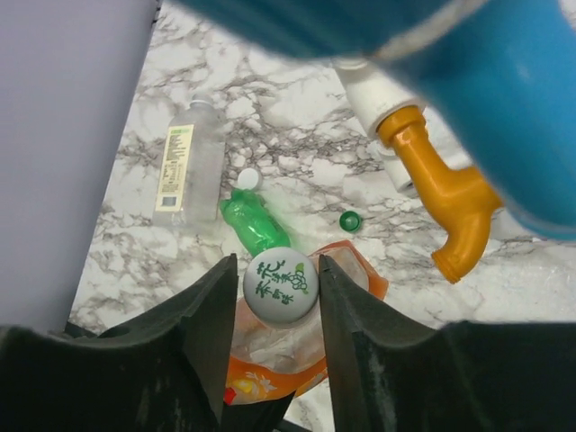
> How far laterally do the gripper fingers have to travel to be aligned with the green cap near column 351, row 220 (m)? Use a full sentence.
With respect to the gripper tips, the lateral displacement of the green cap near column 351, row 220 is 0.092 m right.
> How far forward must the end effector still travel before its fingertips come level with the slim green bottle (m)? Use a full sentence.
Along where the gripper points, the separation between its tips and the slim green bottle is 0.229 m.
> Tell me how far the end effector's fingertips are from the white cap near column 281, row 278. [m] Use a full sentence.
The Euclidean distance from the gripper fingertips to the white cap near column 281, row 278 is 0.016 m.
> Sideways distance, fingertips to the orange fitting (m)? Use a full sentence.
The left/right gap between the gripper fingers and the orange fitting measures 0.093 m right.
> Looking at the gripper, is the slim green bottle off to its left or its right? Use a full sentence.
To bring the tool in line with the slim green bottle, nudge it left.
